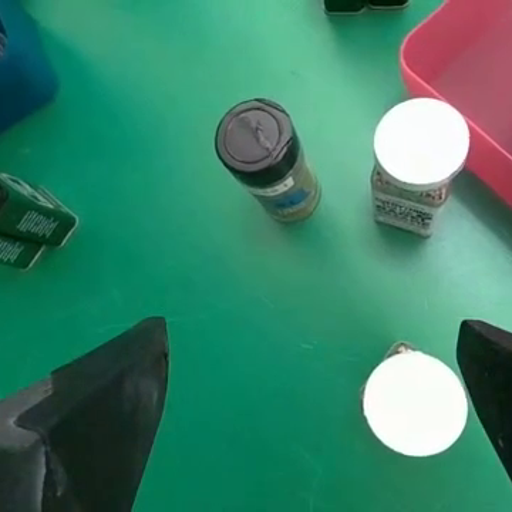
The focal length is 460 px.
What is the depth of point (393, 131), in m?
0.23
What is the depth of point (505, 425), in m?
0.09
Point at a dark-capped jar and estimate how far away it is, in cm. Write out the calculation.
Pixel: (268, 157)
Opposite edges: (233, 177), (301, 148)
Size in pixels = √((301 - 233)² + (177 - 148)²) = 74 px
True size ≈ 4.1 cm
Distance from the camera = focal length · true size / size in pixels = 460 · 4.1 / 74 = 25.5 cm
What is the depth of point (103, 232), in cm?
38.7
